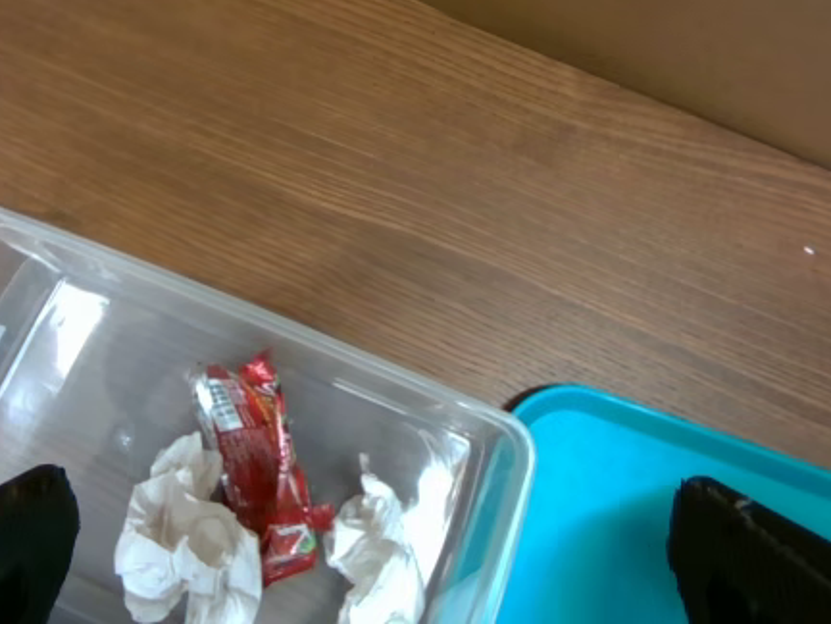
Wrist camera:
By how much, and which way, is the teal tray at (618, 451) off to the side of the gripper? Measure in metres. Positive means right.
+0.15

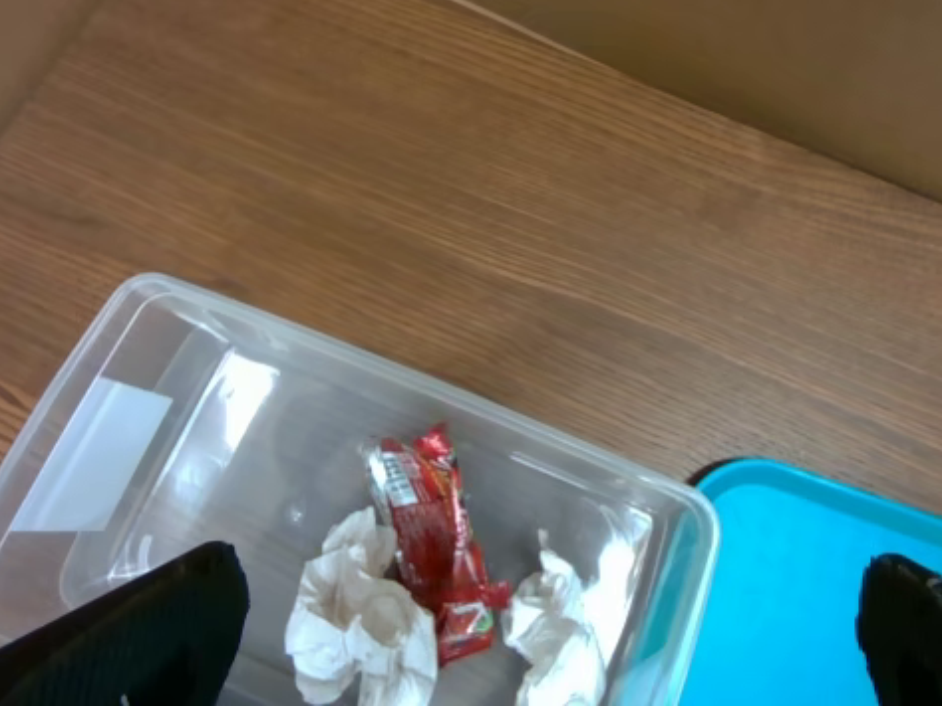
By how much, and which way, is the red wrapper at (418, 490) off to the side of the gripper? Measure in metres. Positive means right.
-0.08

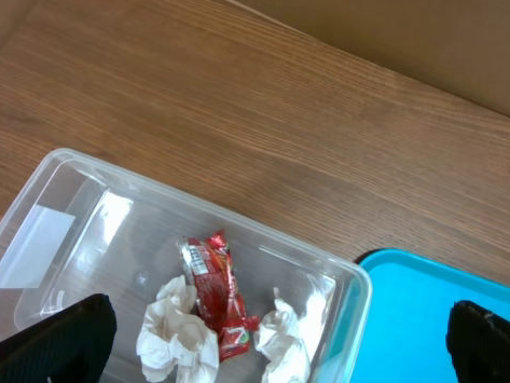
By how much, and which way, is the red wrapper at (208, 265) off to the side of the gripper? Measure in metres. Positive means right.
-0.08

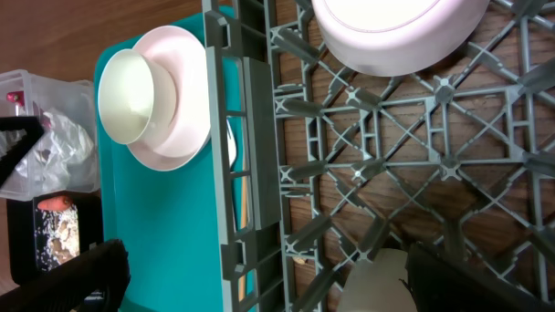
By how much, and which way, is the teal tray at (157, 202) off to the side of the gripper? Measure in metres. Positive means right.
-0.16

